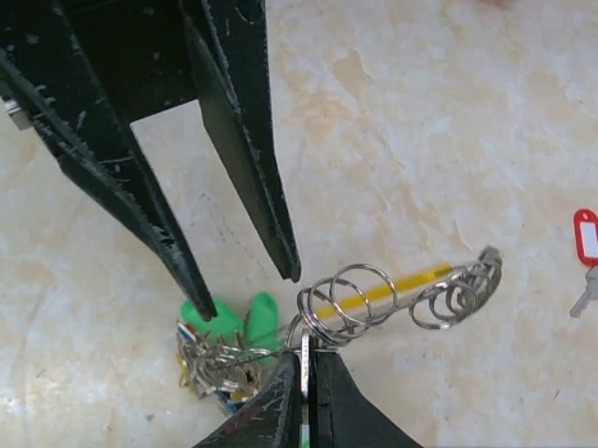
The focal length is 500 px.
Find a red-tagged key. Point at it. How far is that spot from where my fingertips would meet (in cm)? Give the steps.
Where the fingertips would meet: pixel (316, 361), depth ≈ 14.9 cm
Red-tagged key: pixel (587, 222), depth ≈ 40.0 cm
Ahead = object depth − fingertip depth = 40.0 − 14.9 = 25.1 cm
Right of the fingertips ≈ 21.1 cm
Down from the fingertips ≈ -7.7 cm
Straight-line distance = √(ahead² + right² + down²) = √(25.1² + 21.1² + (-7.7)²) = 33.7 cm
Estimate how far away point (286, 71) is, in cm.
35.8
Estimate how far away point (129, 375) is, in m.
0.283
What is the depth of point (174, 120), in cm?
32.6
